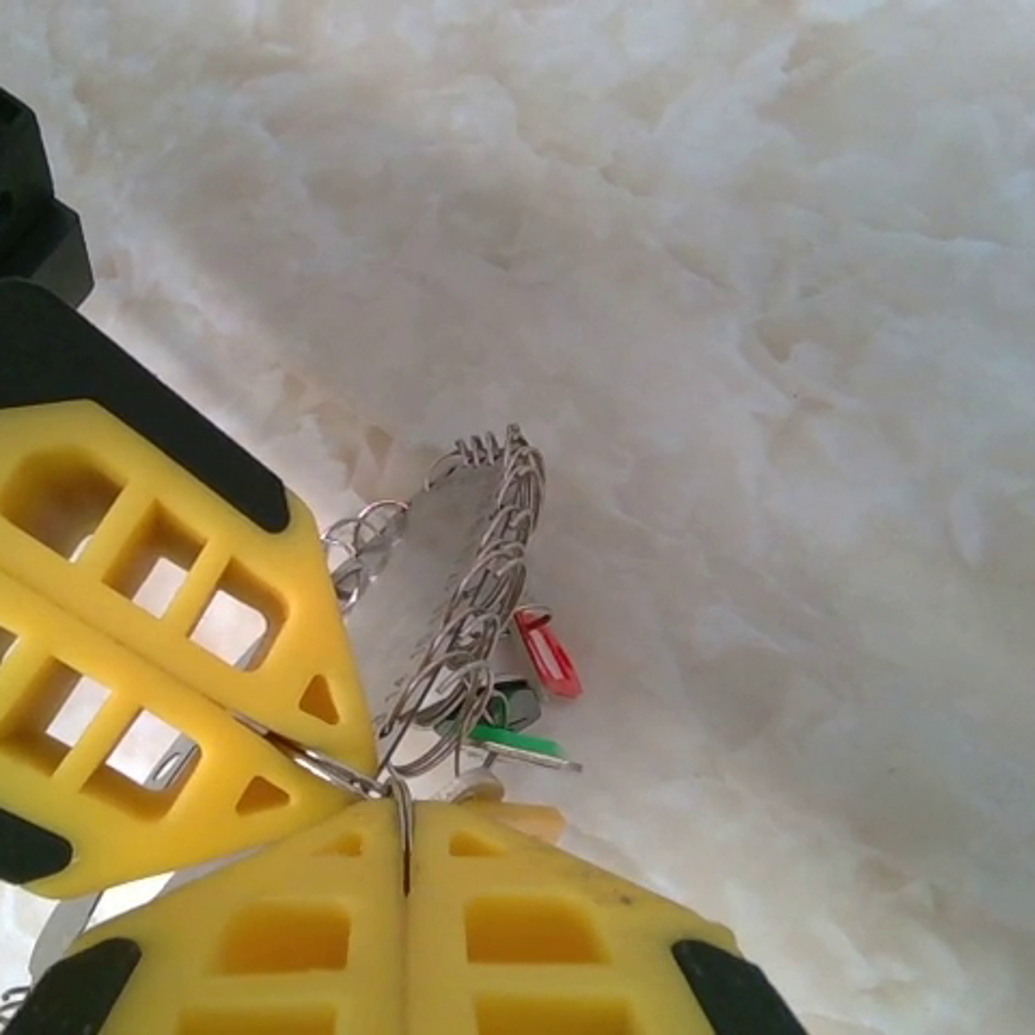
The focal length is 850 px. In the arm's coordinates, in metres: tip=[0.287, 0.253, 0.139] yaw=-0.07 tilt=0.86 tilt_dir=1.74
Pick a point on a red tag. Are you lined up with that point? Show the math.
Red tag: pixel (546, 647)
Spot straight below the gripper: (545, 853)
Error right in the picture ≈ 0.004 m
Error up in the picture ≈ 0.050 m
Picture right, in the arm's axes = (cos(yaw), sin(yaw)) = (cos(-0.07), sin(-0.07)) = (0.998, -0.070)
Picture up, in the arm's axes = (-sin(yaw), cos(yaw)) = (0.070, 0.998)
Move = error right × picture right + error up × picture up = 0.004 × (0.998, -0.070) + 0.050 × (0.070, 0.998) = (0.007, 0.050) m
New position = tip + move = (0.287, 0.253) + (0.007, 0.050) = (0.294, 0.303) m
Length of the move = √(0.007² + 0.050²) = 0.050 m
Lined up (within 0.02 m)? 0.050 ≥ 0.02, so no
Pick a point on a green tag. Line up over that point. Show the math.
Green tag: pixel (518, 744)
Spot straight below the gripper: (545, 853)
Error right in the picture ≈ -0.004 m
Error up in the picture ≈ 0.025 m
Picture right, in the arm's axes = (cos(yaw), sin(yaw)) = (cos(-0.07), sin(-0.07)) = (0.998, -0.070)
Picture up, in the arm's axes = (-sin(yaw), cos(yaw)) = (0.070, 0.998)
Move = error right × picture right + error up × picture up = -0.004 × (0.998, -0.070) + 0.025 × (0.070, 0.998) = (-0.002, 0.025) m
New position = tip + move = (0.287, 0.253) + (-0.002, 0.025) = (0.285, 0.278) m
Length of the move = √((-0.002)² + 0.025²) = 0.025 m
Lined up to begin with (within 0.02 m)? 0.025 ≥ 0.02, so no
